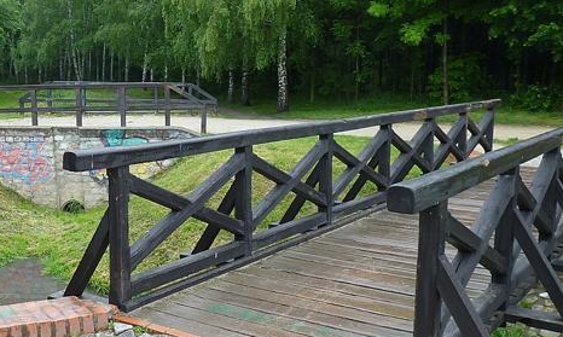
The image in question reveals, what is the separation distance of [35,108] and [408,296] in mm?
12465

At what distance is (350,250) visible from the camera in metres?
5.53

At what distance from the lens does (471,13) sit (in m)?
20.7

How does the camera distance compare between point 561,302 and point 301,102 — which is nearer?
point 561,302

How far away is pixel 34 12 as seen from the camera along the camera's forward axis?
30.6 meters

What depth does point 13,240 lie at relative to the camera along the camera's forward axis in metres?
11.8

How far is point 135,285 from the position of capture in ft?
13.2

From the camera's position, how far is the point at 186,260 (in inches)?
177

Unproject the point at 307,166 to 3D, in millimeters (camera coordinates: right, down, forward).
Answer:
(216, -19, 5573)

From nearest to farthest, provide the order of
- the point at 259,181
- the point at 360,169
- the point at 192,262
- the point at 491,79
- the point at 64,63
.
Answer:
1. the point at 192,262
2. the point at 360,169
3. the point at 259,181
4. the point at 491,79
5. the point at 64,63

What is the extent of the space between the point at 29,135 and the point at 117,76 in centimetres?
2291

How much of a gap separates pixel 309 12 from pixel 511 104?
7.15 m

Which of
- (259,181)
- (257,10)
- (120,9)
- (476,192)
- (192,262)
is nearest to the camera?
(192,262)

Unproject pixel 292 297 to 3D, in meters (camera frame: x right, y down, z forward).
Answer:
(0.07, 0.87, 4.33)

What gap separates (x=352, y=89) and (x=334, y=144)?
20.3 metres

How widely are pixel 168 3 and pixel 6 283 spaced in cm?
1573

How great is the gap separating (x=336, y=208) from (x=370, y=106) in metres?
17.5

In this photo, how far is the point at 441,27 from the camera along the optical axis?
2324cm

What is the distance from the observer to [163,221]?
4.10 metres

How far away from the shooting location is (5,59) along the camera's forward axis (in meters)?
37.8

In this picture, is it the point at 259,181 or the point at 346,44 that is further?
the point at 346,44

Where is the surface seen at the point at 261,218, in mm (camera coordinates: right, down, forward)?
(-159, 385, 4986)
